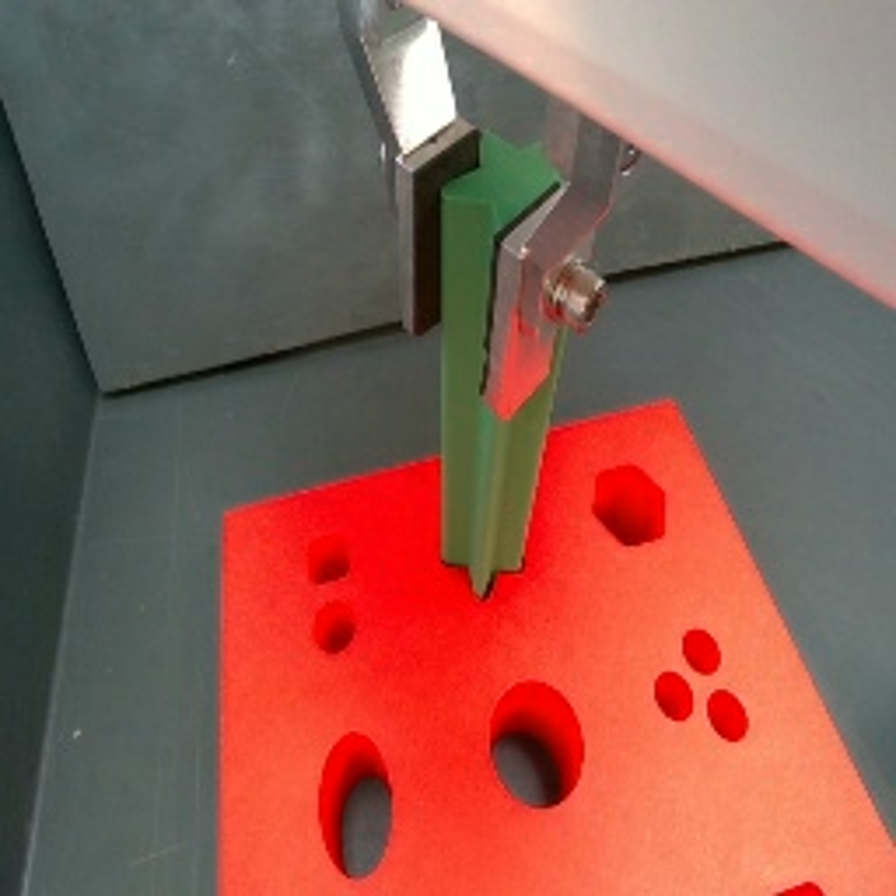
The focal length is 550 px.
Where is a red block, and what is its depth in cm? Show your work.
Position in the image: (638, 638)
Edge pixels: (225, 649), (792, 649)
Size in the image = 792 − 225 = 567 px
Real size ≈ 23.1 cm
Distance from the camera = focal length × real size ÷ size in the image = 550 × 23.1 ÷ 567 = 22.4 cm
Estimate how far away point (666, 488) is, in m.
0.257
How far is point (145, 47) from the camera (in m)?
0.328
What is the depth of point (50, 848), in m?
0.236
